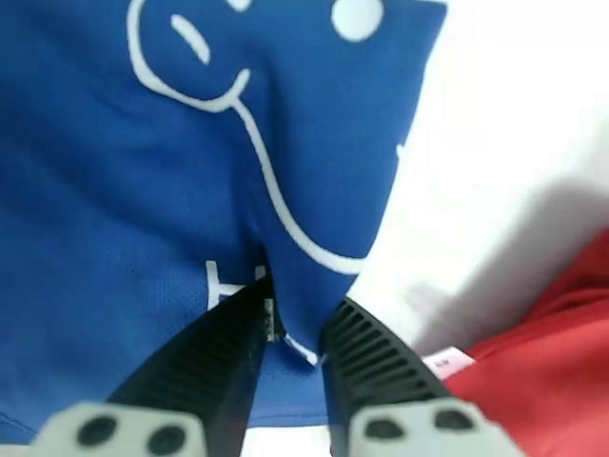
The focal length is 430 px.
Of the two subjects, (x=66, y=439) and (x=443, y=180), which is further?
(x=443, y=180)

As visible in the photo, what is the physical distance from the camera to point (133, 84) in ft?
0.36

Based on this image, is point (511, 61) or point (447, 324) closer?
point (511, 61)

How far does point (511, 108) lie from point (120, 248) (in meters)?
0.12

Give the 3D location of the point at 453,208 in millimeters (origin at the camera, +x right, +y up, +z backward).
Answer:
(43, 6, -133)

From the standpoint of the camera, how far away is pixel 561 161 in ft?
0.41

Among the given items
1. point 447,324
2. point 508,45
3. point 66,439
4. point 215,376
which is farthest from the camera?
point 447,324

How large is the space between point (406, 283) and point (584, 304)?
0.168ft

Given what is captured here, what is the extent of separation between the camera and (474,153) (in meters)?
0.12

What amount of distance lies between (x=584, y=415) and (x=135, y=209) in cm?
14.3

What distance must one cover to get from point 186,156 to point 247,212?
0.02 m

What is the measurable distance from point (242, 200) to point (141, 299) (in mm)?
47

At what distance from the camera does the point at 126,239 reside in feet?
0.43

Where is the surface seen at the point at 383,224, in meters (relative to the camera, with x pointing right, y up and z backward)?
(0.022, 0.001, -0.137)

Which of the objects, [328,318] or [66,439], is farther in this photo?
[328,318]

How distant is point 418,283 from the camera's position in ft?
0.48

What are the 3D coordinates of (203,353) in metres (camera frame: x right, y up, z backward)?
(-0.025, -0.028, -0.098)

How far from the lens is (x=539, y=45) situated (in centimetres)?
11.1

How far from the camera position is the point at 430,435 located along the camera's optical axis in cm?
7.1

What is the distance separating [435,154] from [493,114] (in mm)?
18

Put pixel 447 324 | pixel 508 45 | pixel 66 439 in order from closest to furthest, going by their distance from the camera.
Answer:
pixel 66 439
pixel 508 45
pixel 447 324

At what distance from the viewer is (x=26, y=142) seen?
0.12 metres

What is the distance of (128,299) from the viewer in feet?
0.45
